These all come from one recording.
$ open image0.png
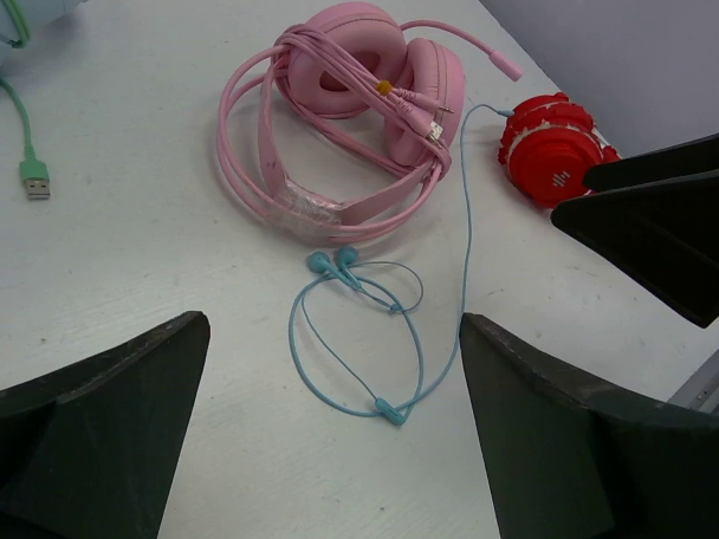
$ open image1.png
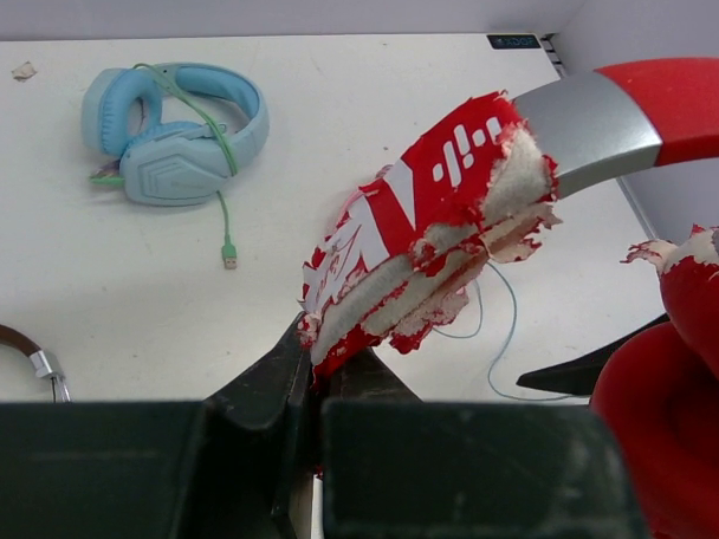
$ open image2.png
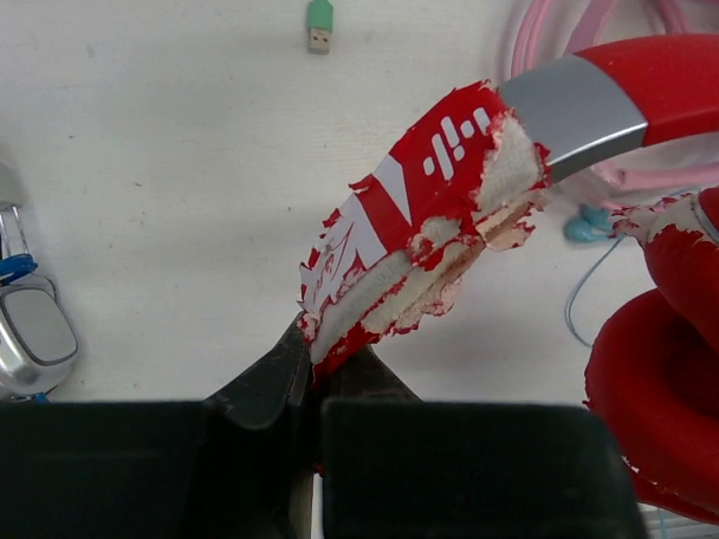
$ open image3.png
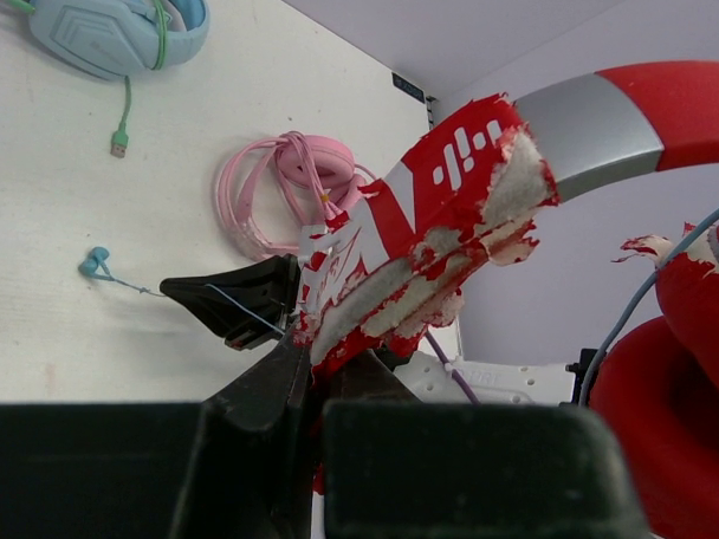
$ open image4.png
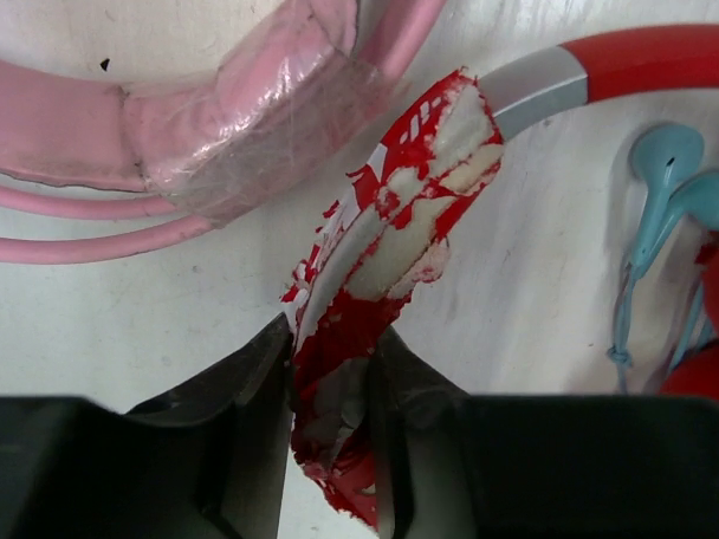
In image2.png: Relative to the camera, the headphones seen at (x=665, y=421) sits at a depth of 141 mm.
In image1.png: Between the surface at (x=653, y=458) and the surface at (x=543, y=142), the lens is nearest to the surface at (x=543, y=142).
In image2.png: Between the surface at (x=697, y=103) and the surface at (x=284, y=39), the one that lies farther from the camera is the surface at (x=284, y=39).
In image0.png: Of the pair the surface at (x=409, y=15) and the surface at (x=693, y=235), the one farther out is the surface at (x=409, y=15).
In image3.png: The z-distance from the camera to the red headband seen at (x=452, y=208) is 72 mm.
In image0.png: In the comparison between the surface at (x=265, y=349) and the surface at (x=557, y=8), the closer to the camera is the surface at (x=265, y=349).
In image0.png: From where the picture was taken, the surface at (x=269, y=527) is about 250 mm away.
